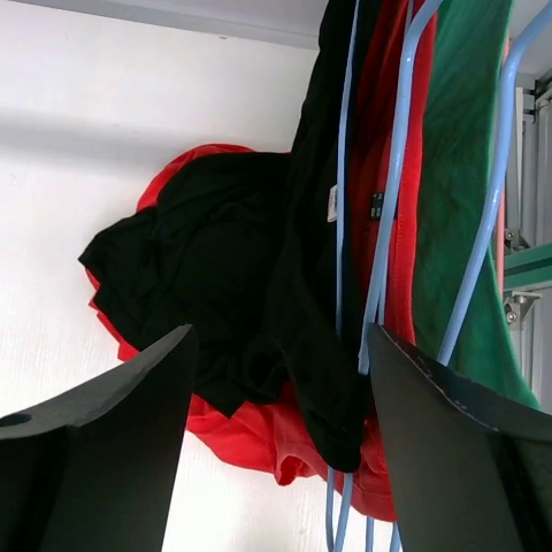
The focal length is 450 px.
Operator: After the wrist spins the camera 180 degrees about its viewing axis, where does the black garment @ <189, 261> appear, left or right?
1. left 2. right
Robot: 2
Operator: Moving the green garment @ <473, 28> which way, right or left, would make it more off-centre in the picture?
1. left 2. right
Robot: 2
